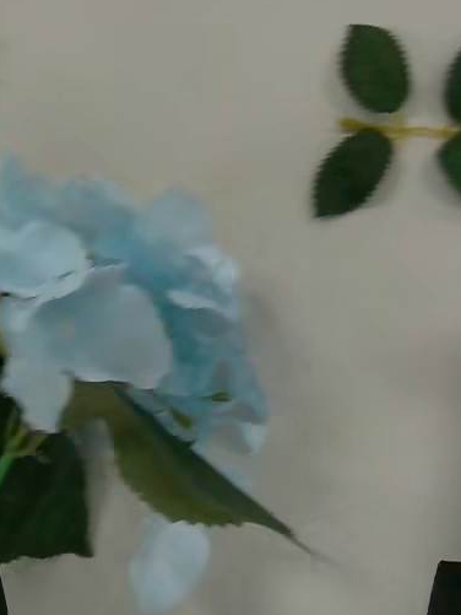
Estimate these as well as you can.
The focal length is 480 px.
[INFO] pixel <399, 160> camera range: 0.227m
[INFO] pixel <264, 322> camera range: 0.227m
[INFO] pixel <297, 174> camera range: 0.239m
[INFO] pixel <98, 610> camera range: 0.217m
